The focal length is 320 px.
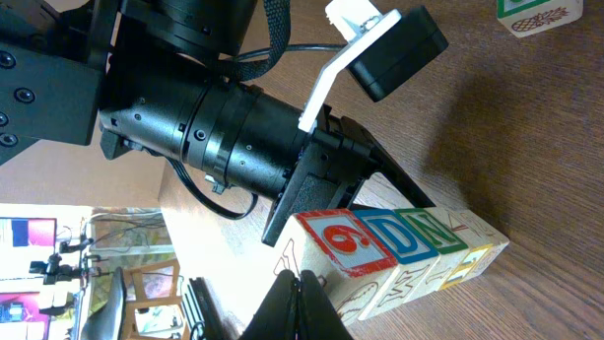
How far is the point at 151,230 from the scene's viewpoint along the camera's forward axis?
210.3cm

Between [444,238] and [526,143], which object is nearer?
[444,238]

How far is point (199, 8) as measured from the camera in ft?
0.483

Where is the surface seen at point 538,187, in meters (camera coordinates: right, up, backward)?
(0.132, -0.010, -0.179)

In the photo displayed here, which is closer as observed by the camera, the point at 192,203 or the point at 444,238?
the point at 444,238

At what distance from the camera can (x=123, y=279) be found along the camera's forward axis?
1.637 meters

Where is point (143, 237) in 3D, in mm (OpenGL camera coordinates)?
(-1025, -433, -2042)

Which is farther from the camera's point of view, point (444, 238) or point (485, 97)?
point (485, 97)

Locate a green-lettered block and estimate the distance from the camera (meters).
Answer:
(536, 10), 0.167 meters

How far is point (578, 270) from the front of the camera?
16.3cm

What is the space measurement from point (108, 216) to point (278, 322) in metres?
2.332

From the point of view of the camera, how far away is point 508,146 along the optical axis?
19.2 cm

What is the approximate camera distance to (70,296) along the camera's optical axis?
5.763ft

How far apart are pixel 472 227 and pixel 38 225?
236.9 cm

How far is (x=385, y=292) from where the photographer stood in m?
0.114

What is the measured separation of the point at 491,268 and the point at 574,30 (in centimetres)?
14.0

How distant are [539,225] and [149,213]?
231.9cm

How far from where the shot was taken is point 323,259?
9.6 centimetres
